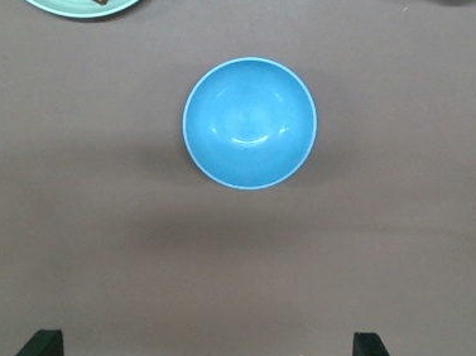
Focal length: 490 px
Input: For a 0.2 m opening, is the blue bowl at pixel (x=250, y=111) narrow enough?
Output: Yes.
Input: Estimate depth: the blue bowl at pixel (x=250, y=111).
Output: 0.533 m.
